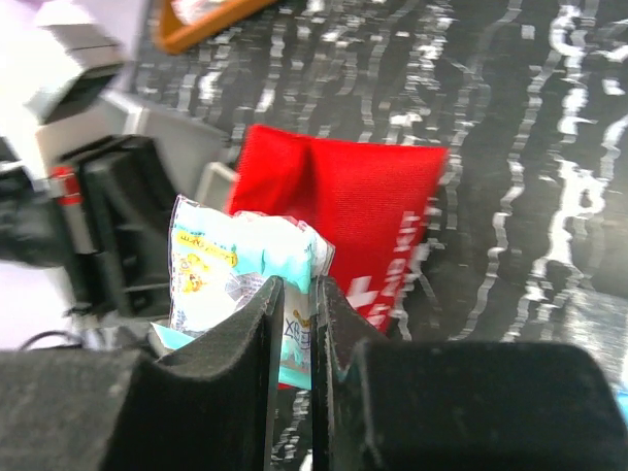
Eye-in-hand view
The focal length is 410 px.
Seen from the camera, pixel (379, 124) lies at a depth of 34.6 cm.
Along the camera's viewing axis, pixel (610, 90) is 23.8 cm out.
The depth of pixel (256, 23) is 47.4 cm.
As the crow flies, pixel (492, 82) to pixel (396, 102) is 7.8 cm.
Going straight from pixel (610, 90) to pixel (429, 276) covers 16.3 cm.
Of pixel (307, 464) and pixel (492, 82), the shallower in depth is pixel (492, 82).
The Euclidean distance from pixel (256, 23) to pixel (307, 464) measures 47.4 cm.
